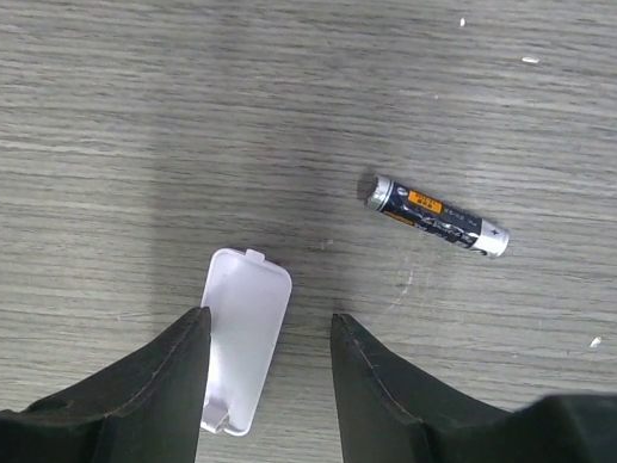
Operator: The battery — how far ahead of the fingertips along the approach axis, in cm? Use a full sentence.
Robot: Moving straight along its axis, the tool tip reaches the level of the battery after 1.1 cm.
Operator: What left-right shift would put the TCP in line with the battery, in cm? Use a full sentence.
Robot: To line the gripper up with the battery, it needs to move 5.7 cm right.
